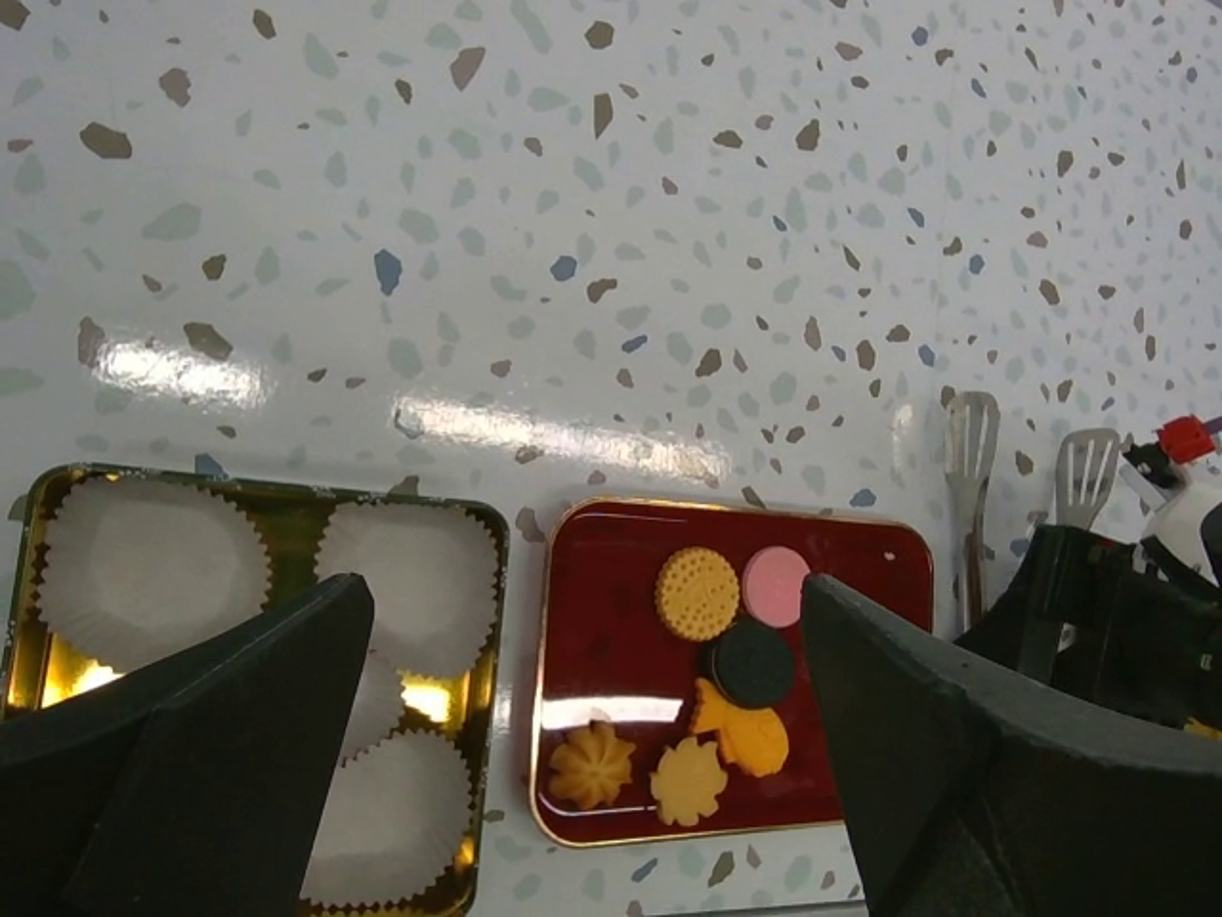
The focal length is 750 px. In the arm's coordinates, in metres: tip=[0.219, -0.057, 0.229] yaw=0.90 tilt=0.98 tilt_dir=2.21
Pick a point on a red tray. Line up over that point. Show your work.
Red tray: pixel (613, 667)
Spot straight below the gripper: (443, 557)
Offset right in the picture ≈ 0.091 m
Offset up in the picture ≈ -0.057 m
Picture right, in the arm's axes = (cos(yaw), sin(yaw)) = (cos(0.90), sin(0.90)) = (0.622, 0.783)
Picture up, in the arm's axes = (-sin(yaw), cos(yaw)) = (-0.783, 0.622)
Move = offset right · picture right + offset up · picture up = 0.091 · (0.622, 0.783) + (-0.057) · (-0.783, 0.622) = (0.101, 0.036) m
New position = tip + move = (0.219, -0.057) + (0.101, 0.036) = (0.320, -0.021) m
Distance to move = √(0.101² + 0.036²) = 0.107 m
Lined up before moving (within 0.02 m)? 0.107 ≥ 0.02, so no
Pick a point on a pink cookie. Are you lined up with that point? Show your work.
Pink cookie: pixel (774, 574)
Spot straight below the gripper: (443, 557)
Offset right in the picture ≈ 0.185 m
Offset up in the picture ≈ -0.011 m
Picture right, in the arm's axes = (cos(yaw), sin(yaw)) = (cos(0.90), sin(0.90)) = (0.622, 0.783)
Picture up, in the arm's axes = (-sin(yaw), cos(yaw)) = (-0.783, 0.622)
Move = offset right · picture right + offset up · picture up = 0.185 · (0.622, 0.783) + (-0.011) · (-0.783, 0.622) = (0.124, 0.138) m
New position = tip + move = (0.219, -0.057) + (0.124, 0.138) = (0.343, 0.081) m
Distance to move = √(0.124² + 0.138²) = 0.186 m
Lined up (within 0.02 m)? 0.186 ≥ 0.02, so no
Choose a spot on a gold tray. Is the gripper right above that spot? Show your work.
Gold tray: pixel (44, 669)
Spot straight below the gripper: (443, 557)
Offset right in the picture ≈ -0.143 m
Offset up in the picture ≈ -0.040 m
Picture right, in the arm's axes = (cos(yaw), sin(yaw)) = (cos(0.90), sin(0.90)) = (0.622, 0.783)
Picture up, in the arm's axes = (-sin(yaw), cos(yaw)) = (-0.783, 0.622)
Move = offset right · picture right + offset up · picture up = -0.143 · (0.622, 0.783) + (-0.040) · (-0.783, 0.622) = (-0.058, -0.137) m
New position = tip + move = (0.219, -0.057) + (-0.058, -0.137) = (0.161, -0.194) m
Distance to move = √((-0.058)² + (-0.137)²) = 0.149 m
Lined up (within 0.02 m)? 0.149 ≥ 0.02, so no
